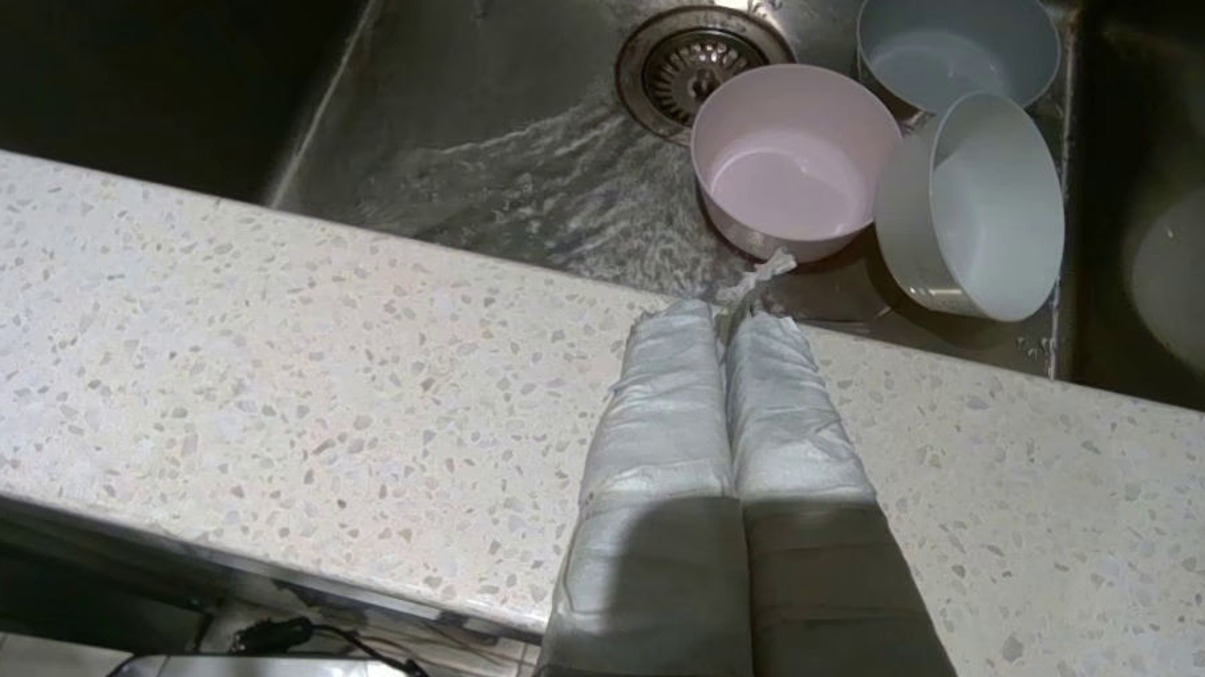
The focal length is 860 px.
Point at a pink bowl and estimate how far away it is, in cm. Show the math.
Pixel: (792, 158)
Opposite edges: (753, 253), (820, 68)
Apparent span = sqrt((820 - 753)^2 + (253 - 68)^2) = 197 px
Actual span ≈ 11.2 cm
Distance from the camera = focal length * actual span / apparent span = 860 * 11.2 / 197 = 48.9 cm
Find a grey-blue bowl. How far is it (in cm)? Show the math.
Pixel: (956, 35)
Opposite edges: (858, 42), (1055, 29)
Apparent span = sqrt((1055 - 858)^2 + (42 - 29)^2) = 197 px
Actual span ≈ 11.4 cm
Distance from the camera = focal length * actual span / apparent span = 860 * 11.4 / 197 = 49.8 cm
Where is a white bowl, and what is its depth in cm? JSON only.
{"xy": [981, 209], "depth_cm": 45.2}
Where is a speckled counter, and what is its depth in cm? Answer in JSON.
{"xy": [178, 341], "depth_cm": 23.6}
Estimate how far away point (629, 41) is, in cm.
55.8
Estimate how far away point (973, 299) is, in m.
0.420
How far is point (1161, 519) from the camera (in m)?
0.212
